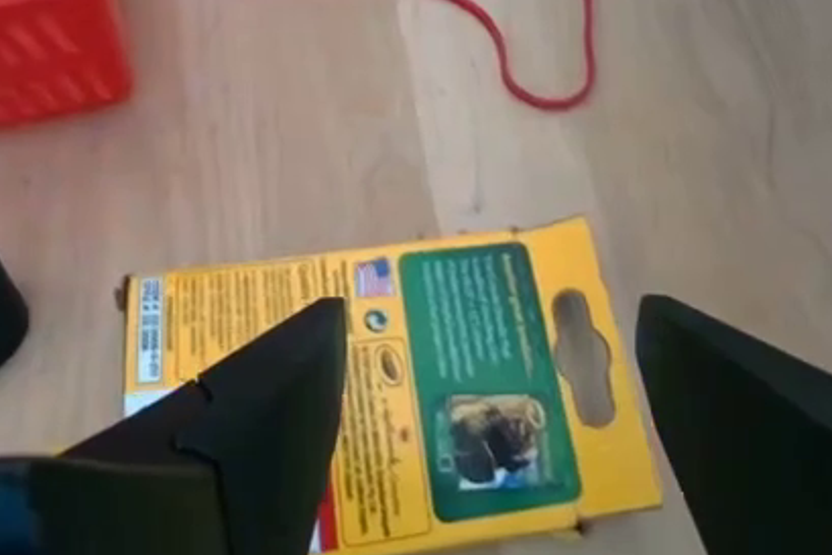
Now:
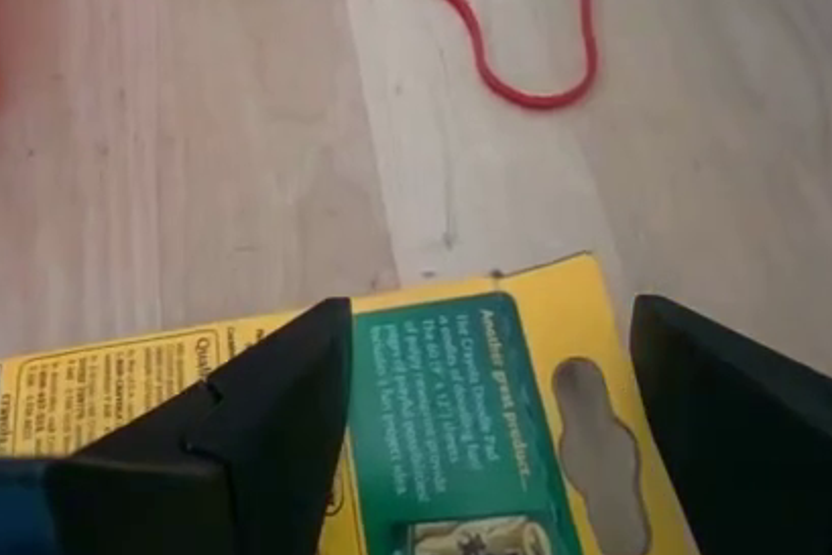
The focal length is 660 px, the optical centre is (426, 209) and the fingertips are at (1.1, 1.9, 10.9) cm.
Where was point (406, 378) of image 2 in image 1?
[448, 299]
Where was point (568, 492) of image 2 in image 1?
[559, 380]
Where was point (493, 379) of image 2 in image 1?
[509, 302]
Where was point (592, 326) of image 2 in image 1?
[582, 267]
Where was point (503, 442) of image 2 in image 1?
[515, 345]
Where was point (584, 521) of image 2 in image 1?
[569, 398]
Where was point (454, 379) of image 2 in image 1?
[481, 300]
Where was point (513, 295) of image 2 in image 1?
[526, 245]
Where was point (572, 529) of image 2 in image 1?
[561, 404]
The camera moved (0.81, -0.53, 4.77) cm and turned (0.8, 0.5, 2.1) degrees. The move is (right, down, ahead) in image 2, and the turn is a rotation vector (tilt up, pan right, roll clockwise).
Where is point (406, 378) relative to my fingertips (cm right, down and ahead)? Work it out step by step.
In image 1: (448, 299)
Lens distortion: small
With the camera's turn undone = (448, 299) rotated by (-0.8, -0.5, -2.1) degrees = (446, 308)
Disparity in y = 308 - 378 = -70 px
Pixels from centre = 308 - 209 = 99 px
Depth = (focal length * move down - pixels from centre * move ahead) / disparity = (660 * (-0.53) - 99 * 4.77) / (-70) = (-349.8 - 472.23) / (-70) = -822.03 / (-70) = 11.7 cm
Right of the camera = (x - centre x) * depth / focal length = (406 - 426) * 11.7 / 660 = -0.4 cm
Down from the camera = (y - centre y) * depth / focal length = (378 - 209) * 11.7 / 660 = 3.0 cm
From the fingertips = (right, down, depth) - fingertips = (-0.4, 3.0, 11.7) - (1.1, 1.9, 10.9) = (-1.5, 1.1, 0.8) cm
Between the fingers? maybe
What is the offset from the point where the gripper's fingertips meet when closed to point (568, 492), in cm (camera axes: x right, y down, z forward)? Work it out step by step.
In image 1: (559, 380)
Lens distortion: small
With the camera's turn undone = (559, 380) rotated by (-0.8, -0.5, -2.1) degrees = (560, 385)
Disparity in y = 385 - 492 = -107 px
Pixels from centre = 385 - 209 = 176 px
Depth = (focal length * move down - pixels from centre * move ahead) / disparity = (660 * (-0.53) - 176 * 4.77) / (-107) = (-349.8 - 839.52) / (-107) = -1189.32 / (-107) = 11.1 cm
Right of the camera = (x - centre x) * depth / focal length = (568 - 426) * 11.1 / 660 = 2.4 cm
Down from the camera = (y - centre y) * depth / focal length = (492 - 209) * 11.1 / 660 = 4.8 cm
From the fingertips = (right, down, depth) - fingertips = (2.4, 4.8, 11.1) - (1.1, 1.9, 10.9) = (1.3, 2.9, 0.2) cm
Between the fingers? no
